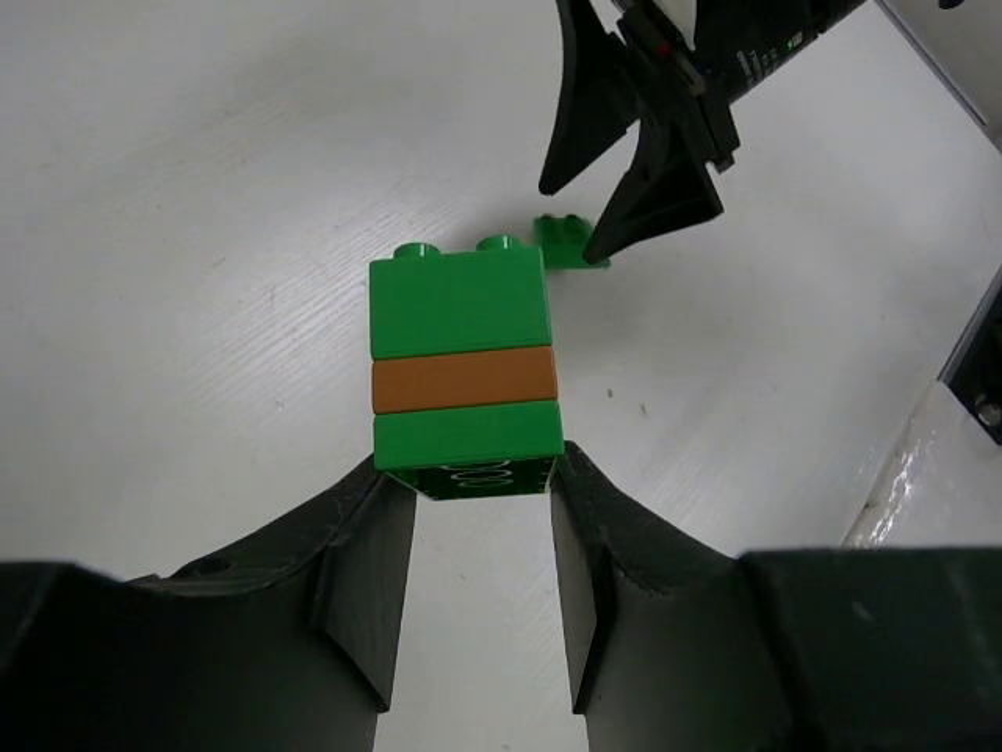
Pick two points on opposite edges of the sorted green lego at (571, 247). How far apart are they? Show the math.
True size ≈ 3.3 cm
Endpoints: (571, 215), (571, 268)
Size in the image = 268 - 215 = 53 px
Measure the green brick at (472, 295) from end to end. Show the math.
True size ≈ 3.1 cm
Endpoints: (370, 304), (545, 289)
Size in the image = sqrt((545 - 370)^2 + (304 - 289)^2) = 176 px
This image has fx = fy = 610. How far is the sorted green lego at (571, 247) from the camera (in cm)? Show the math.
Depth = focal length * true size / size in the image = 610 * 3.3 / 53 = 38.0 cm
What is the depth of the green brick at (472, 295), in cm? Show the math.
Depth = focal length * true size / size in the image = 610 * 3.1 / 176 = 10.7 cm
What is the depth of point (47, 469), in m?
0.29
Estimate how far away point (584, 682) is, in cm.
8.3
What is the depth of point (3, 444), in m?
0.29
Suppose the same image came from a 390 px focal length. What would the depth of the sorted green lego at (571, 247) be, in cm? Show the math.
Depth = focal length * true size / size in the image = 390 * 3.3 / 53 = 24.3 cm
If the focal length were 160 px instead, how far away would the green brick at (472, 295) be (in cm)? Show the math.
Depth = focal length * true size / size in the image = 160 * 3.1 / 176 = 2.8 cm
